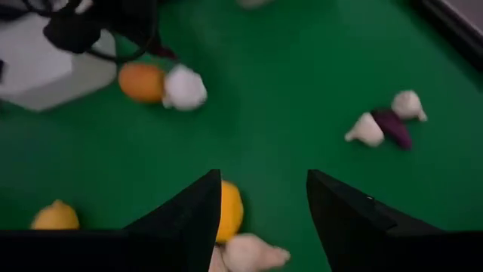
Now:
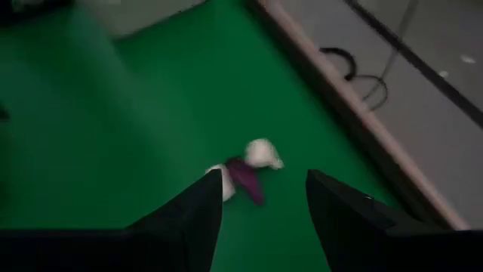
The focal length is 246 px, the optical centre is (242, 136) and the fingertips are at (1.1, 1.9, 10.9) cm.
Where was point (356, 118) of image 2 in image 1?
out of view
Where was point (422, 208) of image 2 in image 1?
out of view
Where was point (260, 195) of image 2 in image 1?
[407, 141]
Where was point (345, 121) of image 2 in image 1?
out of view
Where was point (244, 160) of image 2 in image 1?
[390, 110]
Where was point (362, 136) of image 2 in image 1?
out of view
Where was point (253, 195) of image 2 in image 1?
[400, 141]
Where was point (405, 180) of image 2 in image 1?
out of view
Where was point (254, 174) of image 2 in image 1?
[401, 123]
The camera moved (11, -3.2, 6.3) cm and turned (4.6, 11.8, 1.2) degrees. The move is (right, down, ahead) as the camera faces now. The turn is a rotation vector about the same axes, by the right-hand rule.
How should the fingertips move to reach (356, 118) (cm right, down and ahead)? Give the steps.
In image 1: out of view, so can't triangulate
Depth ≈ 26.3 cm
Right of the camera = (x - centre x) · depth / focal length = (356 - 242) · 26.3 / 246 = 12.2 cm
Down from the camera = (y - centre y) · depth / focal length = (118 - 136) · 26.3 / 246 = -1.9 cm
From the fingertips = (right, down, depth) - fingertips = (12.2, -1.9, 26.3) - (1.1, 1.9, 10.9) = (11.1, -3.8, 15.4) cm
Between the fingers? no
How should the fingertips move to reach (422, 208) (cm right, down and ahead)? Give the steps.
In image 1: out of view, so can't triangulate
Depth ≈ 22.1 cm
Right of the camera = (x - centre x) · depth / focal length = (422 - 242) · 22.1 / 246 = 16.2 cm
Down from the camera = (y - centre y) · depth / focal length = (208 - 136) · 22.1 / 246 = 6.5 cm
From the fingertips = (right, down, depth) - fingertips = (16.2, 6.5, 22.1) - (1.1, 1.9, 10.9) = (15.1, 4.6, 11.2) cm
Between the fingers? no
